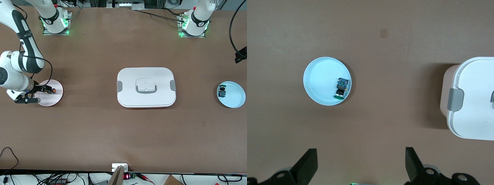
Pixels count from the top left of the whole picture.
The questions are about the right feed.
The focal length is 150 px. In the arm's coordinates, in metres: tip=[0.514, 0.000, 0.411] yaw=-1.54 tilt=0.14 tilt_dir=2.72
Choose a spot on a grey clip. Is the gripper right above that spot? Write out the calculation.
Grey clip: pixel (455, 100)
Going straight down, the gripper lands at: (375, 86)
Offset right in the image ~ 0.229 m
Offset up in the image ~ -0.014 m
Image right, in the arm's axes = (cos(yaw), sin(yaw)) = (cos(-1.54), sin(-1.54)) = (0.031, -1.000)
Image up, in the arm's axes = (-sin(yaw), cos(yaw)) = (1.000, 0.031)
Move = offset right * image right + offset up * image up = 0.229 * (0.031, -1.000) + (-0.014) * (1.000, 0.031) = (-0.007, -0.229) m
Target = tip + move = (0.514, 0.000) + (-0.007, -0.229) = (0.507, -0.229) m
Length of the move = sqrt((-0.007)**2 + (-0.229)**2) = 0.229 m
Lined up (within 0.02 m)? 0.229 >= 0.02, so no
